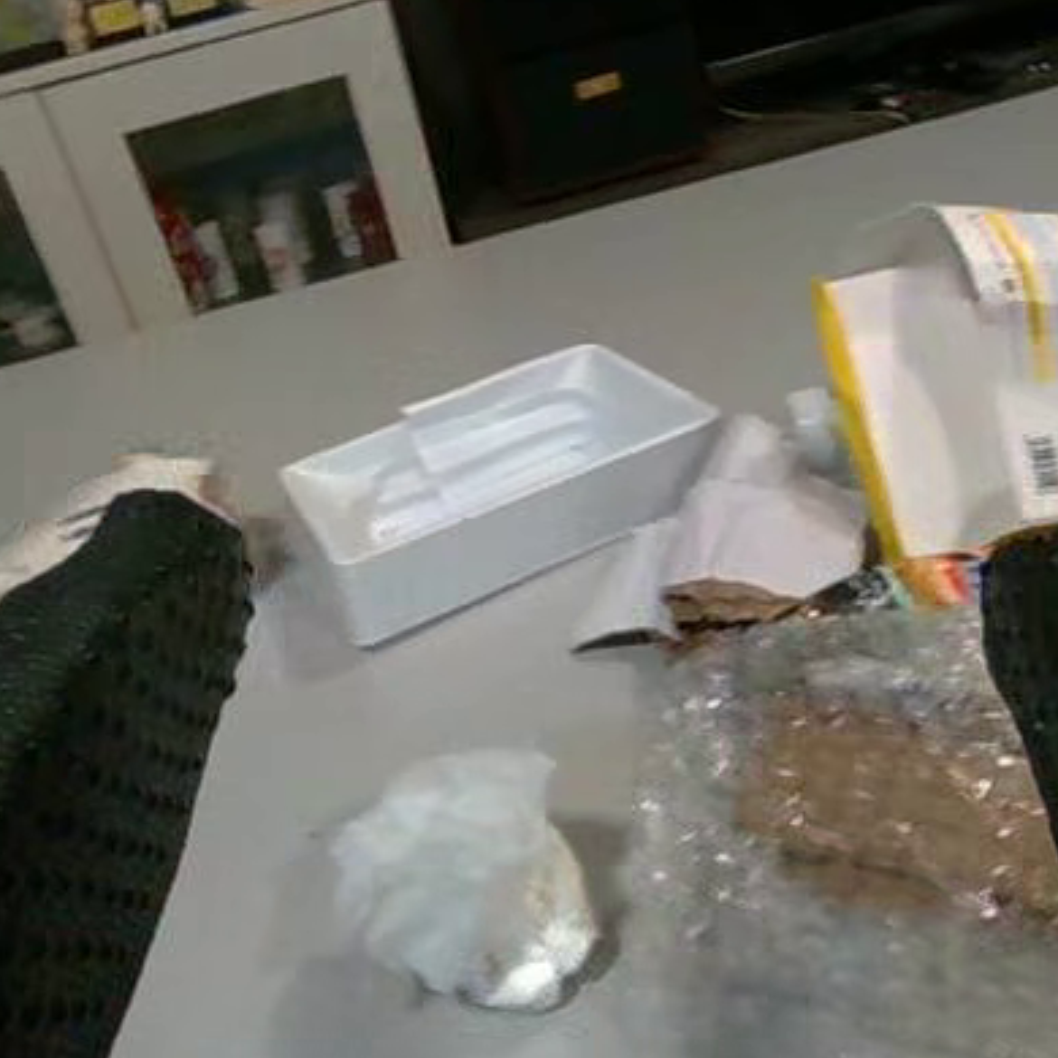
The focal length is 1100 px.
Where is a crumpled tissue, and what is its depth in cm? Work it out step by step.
Pixel: (465, 877)
Edge pixels: (428, 764), (489, 1008)
Size in the image = sqrt((489 - 428)^2 + (1008 - 764)^2) = 252 px
Real size: about 4.9 cm
Distance = focal length * real size / size in the image = 1100 * 4.9 / 252 = 21.4 cm
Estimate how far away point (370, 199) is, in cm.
111.6
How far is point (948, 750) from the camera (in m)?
0.19
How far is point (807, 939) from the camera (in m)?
0.20
